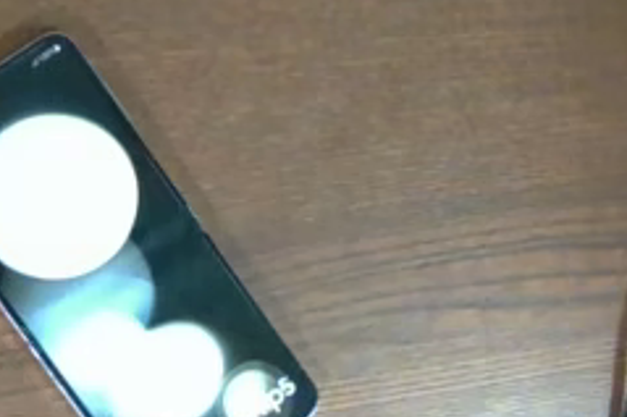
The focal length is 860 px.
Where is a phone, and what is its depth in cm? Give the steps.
Location: (27, 158)
Edge pixels: (23, 337), (193, 217)
Span in the image = sqrt((193 - 23)^2 + (337 - 217)^2) = 208 px
Physical span ≈ 7.0 cm
Depth = focal length * physical span / span in the image = 860 * 7.0 / 208 = 28.9 cm
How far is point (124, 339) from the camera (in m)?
0.29
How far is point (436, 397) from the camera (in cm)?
32.3
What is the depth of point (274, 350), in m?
0.30
